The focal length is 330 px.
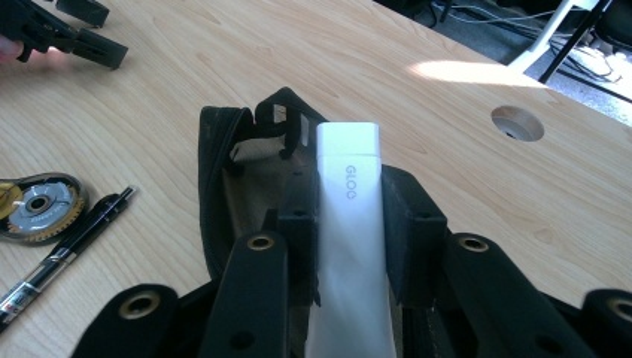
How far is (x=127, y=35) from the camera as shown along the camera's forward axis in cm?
34.5

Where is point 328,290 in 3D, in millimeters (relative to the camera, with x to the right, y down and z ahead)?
(4, 31, 89)

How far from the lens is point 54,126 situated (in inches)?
10.24

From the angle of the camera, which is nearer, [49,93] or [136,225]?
[136,225]

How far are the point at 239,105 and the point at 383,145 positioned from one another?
0.133 m

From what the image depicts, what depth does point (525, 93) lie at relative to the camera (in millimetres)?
339

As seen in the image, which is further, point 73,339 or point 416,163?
point 416,163

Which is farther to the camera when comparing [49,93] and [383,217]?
[49,93]

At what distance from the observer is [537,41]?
4.714 ft

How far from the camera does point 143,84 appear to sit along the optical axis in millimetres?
299

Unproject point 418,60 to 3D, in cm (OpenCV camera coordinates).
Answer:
(11.4, -13.1, 35.8)

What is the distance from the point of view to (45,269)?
0.184m

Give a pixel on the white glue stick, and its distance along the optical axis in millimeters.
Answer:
[348, 179], 101 millimeters

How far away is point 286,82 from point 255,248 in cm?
26.9

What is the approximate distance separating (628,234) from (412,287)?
267 mm

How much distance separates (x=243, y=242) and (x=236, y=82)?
26.7cm

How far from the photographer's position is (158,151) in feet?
0.832

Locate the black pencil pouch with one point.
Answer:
(224, 172)

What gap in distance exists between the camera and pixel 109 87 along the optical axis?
0.293 m
